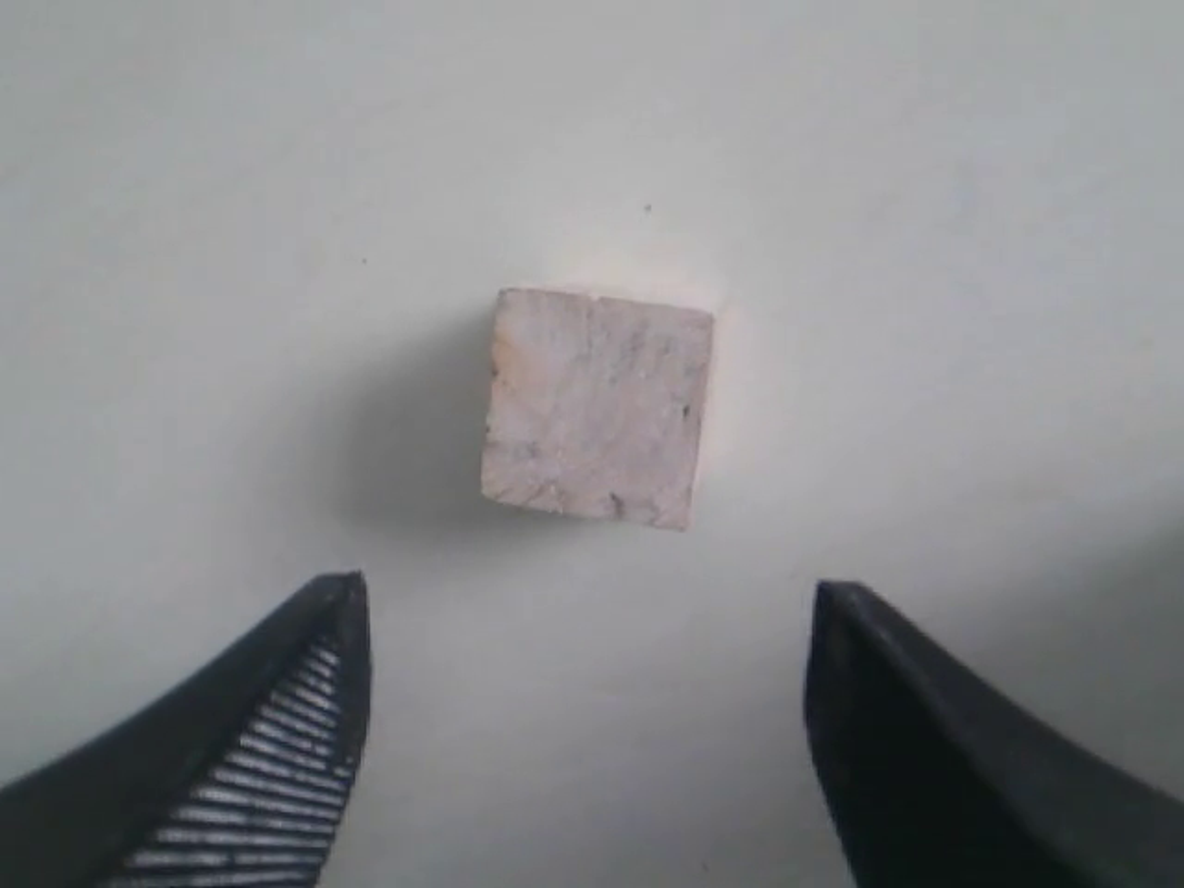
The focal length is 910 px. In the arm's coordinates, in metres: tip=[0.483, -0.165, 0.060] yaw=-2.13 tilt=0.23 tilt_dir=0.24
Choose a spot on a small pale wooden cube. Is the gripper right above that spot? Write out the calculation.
Small pale wooden cube: pixel (598, 398)
Where the gripper would land: (635, 542)
Error right in the picture ≈ -0.006 m
Error up in the picture ≈ 0.025 m
Picture right, in the arm's axes = (cos(yaw), sin(yaw)) = (cos(-2.13), sin(-2.13)) = (-0.531, -0.848)
Picture up, in the arm's axes = (-sin(yaw), cos(yaw)) = (0.848, -0.531)
Move = error right × picture right + error up × picture up = -0.006 × (-0.531, -0.848) + 0.025 × (0.848, -0.531) = (0.024, -0.008) m
Goal = tip + move = (0.483, -0.165) + (0.024, -0.008) = (0.507, -0.173) m
Length of the move = √(0.024² + (-0.008)²) = 0.025 m
Lined up (within 0.02 m)? 0.025 ≥ 0.02, so no
